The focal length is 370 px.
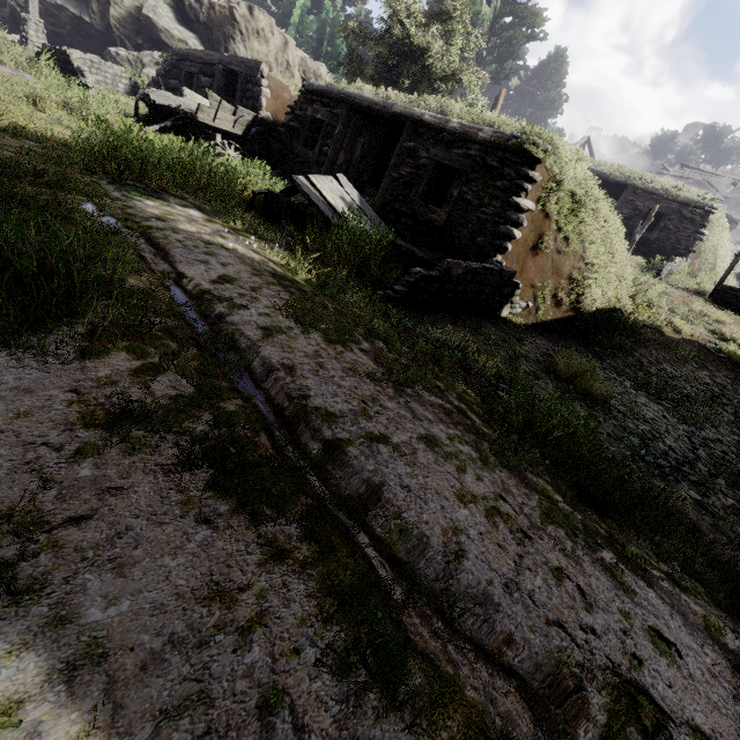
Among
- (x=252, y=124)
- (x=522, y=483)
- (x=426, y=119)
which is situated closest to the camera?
(x=522, y=483)

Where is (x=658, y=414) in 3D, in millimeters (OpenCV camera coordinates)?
(4672, 721, 5992)

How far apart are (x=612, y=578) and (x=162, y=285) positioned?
4.01 meters

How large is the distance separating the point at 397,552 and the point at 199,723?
105 cm

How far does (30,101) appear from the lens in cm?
692

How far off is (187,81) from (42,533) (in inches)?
738

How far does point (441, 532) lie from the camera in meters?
2.12

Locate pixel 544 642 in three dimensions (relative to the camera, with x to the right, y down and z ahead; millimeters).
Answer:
(844, 1320, 1794)

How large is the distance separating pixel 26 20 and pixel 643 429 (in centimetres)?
2337

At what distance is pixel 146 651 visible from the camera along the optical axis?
1201 mm

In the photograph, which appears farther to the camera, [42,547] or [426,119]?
[426,119]

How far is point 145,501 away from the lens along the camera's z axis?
5.29ft

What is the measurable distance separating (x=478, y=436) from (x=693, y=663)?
1.69 metres

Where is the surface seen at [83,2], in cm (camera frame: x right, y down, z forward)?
(-1338, -1716, 1730)

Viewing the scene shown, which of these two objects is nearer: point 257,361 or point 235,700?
point 235,700

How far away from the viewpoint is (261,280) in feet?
13.4

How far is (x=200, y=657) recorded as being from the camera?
1.24 meters

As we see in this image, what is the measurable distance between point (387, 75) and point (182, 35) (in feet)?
32.6

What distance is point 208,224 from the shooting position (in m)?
4.93

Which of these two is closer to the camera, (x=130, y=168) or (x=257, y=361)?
(x=257, y=361)

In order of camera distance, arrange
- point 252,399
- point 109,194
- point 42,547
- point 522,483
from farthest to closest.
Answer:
point 109,194 > point 522,483 > point 252,399 > point 42,547

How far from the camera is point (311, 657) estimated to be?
1374mm

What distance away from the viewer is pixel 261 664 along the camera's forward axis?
130 cm
